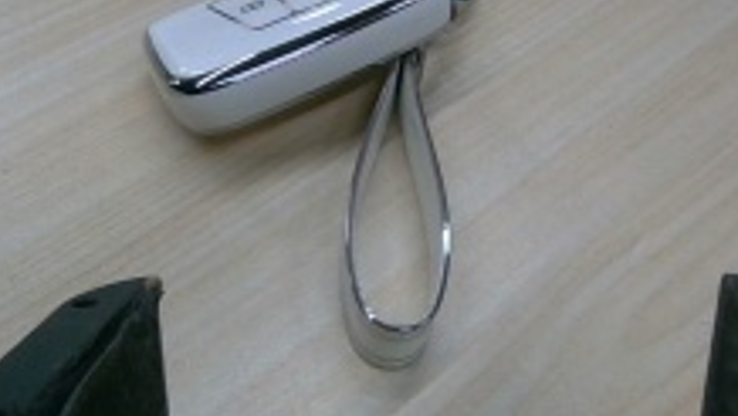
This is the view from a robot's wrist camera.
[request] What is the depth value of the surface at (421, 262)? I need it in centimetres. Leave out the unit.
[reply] 15.8
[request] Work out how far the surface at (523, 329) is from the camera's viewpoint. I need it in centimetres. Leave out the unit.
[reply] 15.0
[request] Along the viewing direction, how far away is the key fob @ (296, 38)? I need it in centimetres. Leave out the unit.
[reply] 15.9
